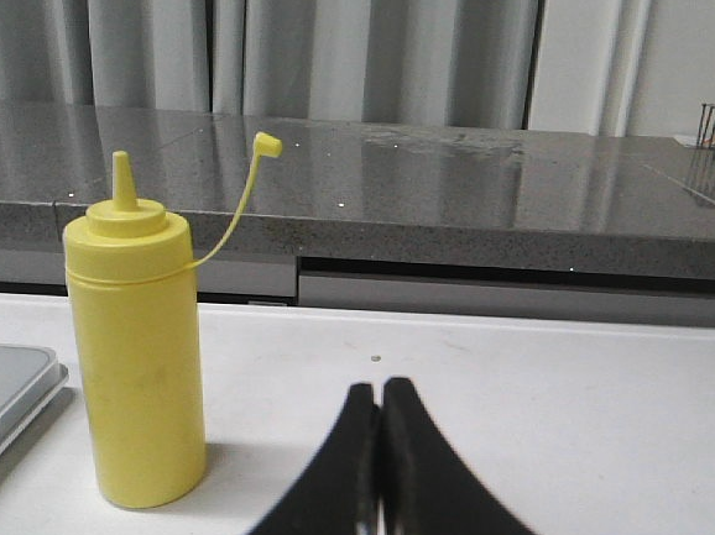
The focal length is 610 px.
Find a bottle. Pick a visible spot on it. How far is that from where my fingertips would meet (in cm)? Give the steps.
Where the fingertips would meet: at (393, 428), depth: about 11.7 cm
Bottle: at (131, 278), depth: about 29.9 cm
Forward = object depth - fingertip depth = 29.9 - 11.7 = 18.2 cm
Right of the fingertips: about -12.3 cm
Down from the fingertips: about -2.3 cm
Straight-line distance = sqrt(forward^2 + right^2 + down^2) = sqrt(18.2^2 + (-12.3)^2 + (-2.3)^2) = 22.1 cm
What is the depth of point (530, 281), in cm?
60.7
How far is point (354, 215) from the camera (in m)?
0.58
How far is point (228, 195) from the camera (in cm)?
62.4
